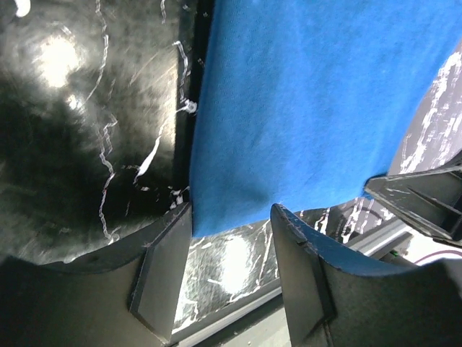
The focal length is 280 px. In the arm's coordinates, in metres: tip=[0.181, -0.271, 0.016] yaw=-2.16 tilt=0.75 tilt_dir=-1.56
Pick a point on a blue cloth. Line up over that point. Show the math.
Blue cloth: at (315, 86)
Where the gripper would land: (222, 208)
Gap right in the image ≈ 0.064 m
Gap up in the image ≈ 0.059 m
Image right, in the arm's axes = (cos(yaw), sin(yaw)) = (cos(-2.16), sin(-2.16)) = (-0.556, -0.831)
Image up, in the arm's axes = (-sin(yaw), cos(yaw)) = (0.831, -0.556)
Move = gap right × image right + gap up × image up = 0.064 × (-0.556, -0.831) + 0.059 × (0.831, -0.556) = (0.013, -0.086) m
New position = tip + move = (0.181, -0.271) + (0.013, -0.086) = (0.194, -0.357) m
Distance to move = √(0.013² + (-0.086)²) = 0.087 m
Lined up before the move (within 0.02 m)? 0.087 ≥ 0.02, so no
